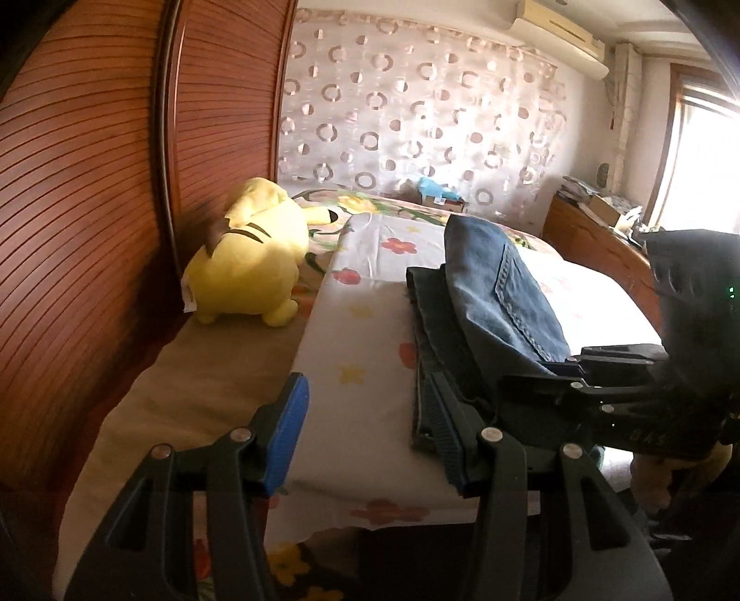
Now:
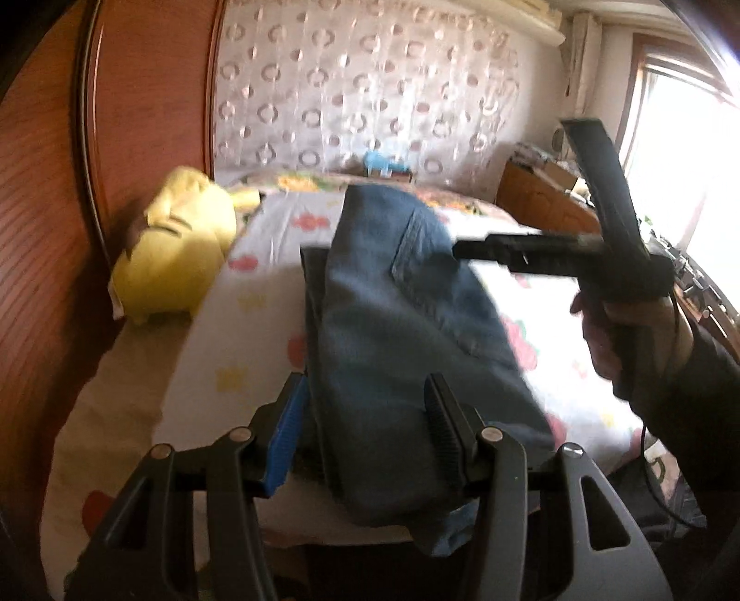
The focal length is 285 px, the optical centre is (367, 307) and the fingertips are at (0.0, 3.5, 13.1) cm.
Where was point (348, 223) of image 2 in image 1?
[461, 248]
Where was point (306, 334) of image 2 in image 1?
[417, 341]
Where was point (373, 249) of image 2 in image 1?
[481, 273]
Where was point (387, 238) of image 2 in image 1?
[490, 264]
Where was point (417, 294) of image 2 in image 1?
[514, 312]
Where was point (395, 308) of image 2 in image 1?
[501, 322]
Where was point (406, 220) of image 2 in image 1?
[501, 250]
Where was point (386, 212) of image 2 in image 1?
[487, 242]
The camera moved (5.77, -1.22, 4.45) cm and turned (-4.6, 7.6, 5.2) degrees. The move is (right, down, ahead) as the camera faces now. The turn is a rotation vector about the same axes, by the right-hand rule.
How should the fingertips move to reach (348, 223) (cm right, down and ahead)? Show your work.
Same point in image 1: (461, 248)
Lens distortion: too large to triangulate
Depth by eye ~ 19.1 cm
Right of the camera ~ -1.3 cm
Down from the camera ~ -5.8 cm
From the fingertips = (right, down, depth) - fingertips = (-1.3, -5.8, 19.1) - (0.0, 3.5, 13.1) = (-1.3, -9.3, 6.0) cm
Between the fingers? no
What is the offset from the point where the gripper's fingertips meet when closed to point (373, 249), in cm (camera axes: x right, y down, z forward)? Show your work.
Same point in image 1: (481, 273)
Lens distortion: too large to triangulate
Depth by eye ~ 17.8 cm
Right of the camera = (x - centre x) * depth / focal length = (373 - 367) * 17.8 / 285 = 0.4 cm
Down from the camera = (y - centre y) * depth / focal length = (249 - 307) * 17.8 / 285 = -3.6 cm
From the fingertips = (right, down, depth) - fingertips = (0.4, -3.6, 17.8) - (0.0, 3.5, 13.1) = (0.4, -7.1, 4.7) cm
Between the fingers? no
